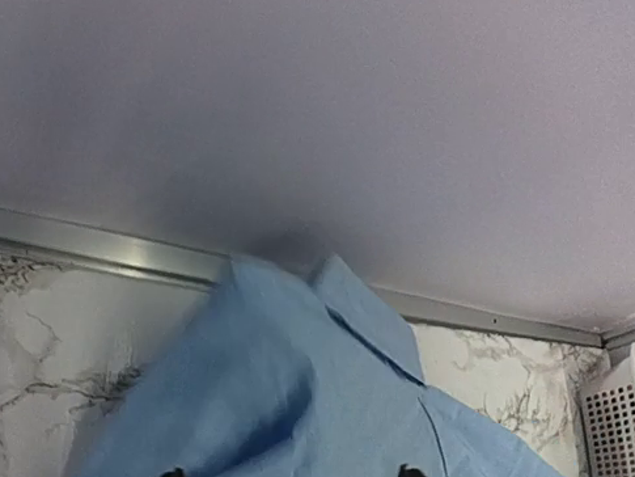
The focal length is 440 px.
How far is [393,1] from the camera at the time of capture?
145 mm

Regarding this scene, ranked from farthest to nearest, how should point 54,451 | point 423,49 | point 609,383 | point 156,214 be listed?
point 609,383 → point 156,214 → point 54,451 → point 423,49

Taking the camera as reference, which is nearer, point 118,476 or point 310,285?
point 118,476

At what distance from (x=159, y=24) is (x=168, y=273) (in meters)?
0.173

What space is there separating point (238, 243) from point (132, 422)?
5.33 inches

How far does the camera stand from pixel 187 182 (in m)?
0.232

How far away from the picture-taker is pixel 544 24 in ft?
0.495

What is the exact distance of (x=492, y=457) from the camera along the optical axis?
36.4 cm

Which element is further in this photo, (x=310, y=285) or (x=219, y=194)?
(x=310, y=285)

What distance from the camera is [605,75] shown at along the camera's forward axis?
0.567 ft

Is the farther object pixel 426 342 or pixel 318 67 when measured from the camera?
pixel 426 342

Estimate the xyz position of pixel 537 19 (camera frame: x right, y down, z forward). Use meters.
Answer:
(0.089, -0.089, 0.149)

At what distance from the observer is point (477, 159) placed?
0.230m

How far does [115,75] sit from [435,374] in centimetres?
34.1

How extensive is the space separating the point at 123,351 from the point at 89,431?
5.3 cm

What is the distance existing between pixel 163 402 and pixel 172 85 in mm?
171

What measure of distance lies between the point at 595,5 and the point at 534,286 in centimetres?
32.6

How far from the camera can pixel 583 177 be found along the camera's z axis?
0.246 meters

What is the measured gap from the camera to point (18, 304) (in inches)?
8.37

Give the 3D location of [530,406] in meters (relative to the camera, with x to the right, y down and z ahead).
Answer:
(0.248, 0.188, 0.442)

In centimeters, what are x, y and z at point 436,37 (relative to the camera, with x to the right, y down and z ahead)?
(4.8, -8.0, 16.0)

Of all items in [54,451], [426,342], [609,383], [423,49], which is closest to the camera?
[423,49]

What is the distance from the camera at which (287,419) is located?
26.7 centimetres
